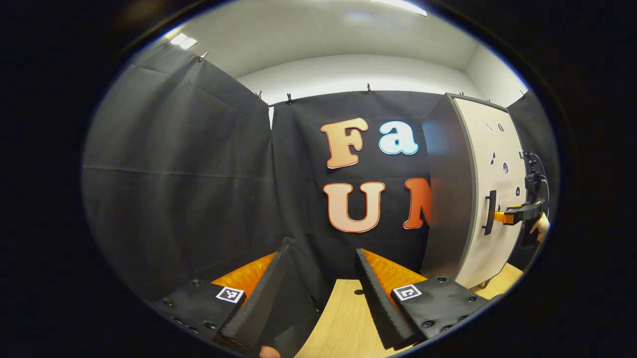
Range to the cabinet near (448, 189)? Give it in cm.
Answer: About 47.4 cm from the camera.
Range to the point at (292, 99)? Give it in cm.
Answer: About 110.9 cm from the camera.
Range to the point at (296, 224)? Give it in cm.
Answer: About 92.4 cm from the camera.
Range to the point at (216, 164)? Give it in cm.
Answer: About 54.2 cm from the camera.
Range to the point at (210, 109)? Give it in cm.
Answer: About 50.5 cm from the camera.
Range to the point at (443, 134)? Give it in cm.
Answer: About 46.1 cm from the camera.
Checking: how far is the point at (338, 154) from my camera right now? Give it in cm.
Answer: It's roughly 93.6 cm from the lens.
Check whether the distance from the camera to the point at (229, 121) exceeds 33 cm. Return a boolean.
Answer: True
